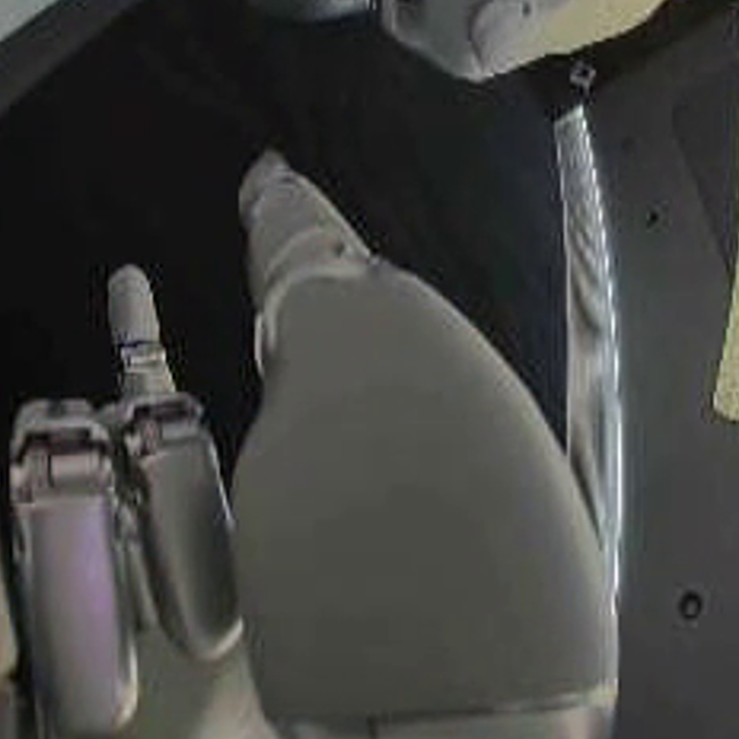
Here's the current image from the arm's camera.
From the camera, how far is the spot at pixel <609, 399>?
152 cm.
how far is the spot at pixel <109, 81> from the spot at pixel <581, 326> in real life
181 cm.
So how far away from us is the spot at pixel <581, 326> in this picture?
173 cm.
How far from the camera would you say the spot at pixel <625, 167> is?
195 cm.
